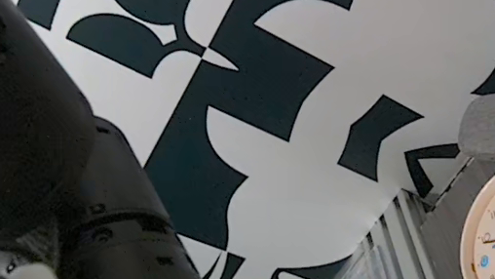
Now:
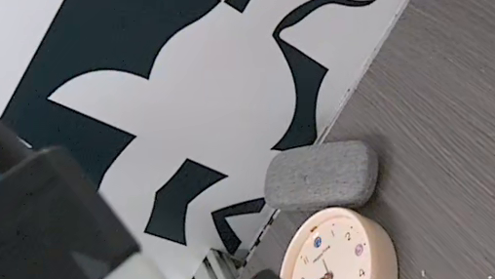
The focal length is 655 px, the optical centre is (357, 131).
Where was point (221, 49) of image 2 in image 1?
out of view
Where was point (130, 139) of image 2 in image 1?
[328, 69]
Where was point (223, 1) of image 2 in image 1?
out of view
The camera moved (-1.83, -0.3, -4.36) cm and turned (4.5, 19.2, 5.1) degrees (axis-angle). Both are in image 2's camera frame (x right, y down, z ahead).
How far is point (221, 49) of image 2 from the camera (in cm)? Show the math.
Same point in image 1: out of view, so can't triangulate
Depth: about 70.0 cm
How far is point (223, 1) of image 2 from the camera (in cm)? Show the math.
Same point in image 1: out of view, so can't triangulate
Depth: about 67.7 cm
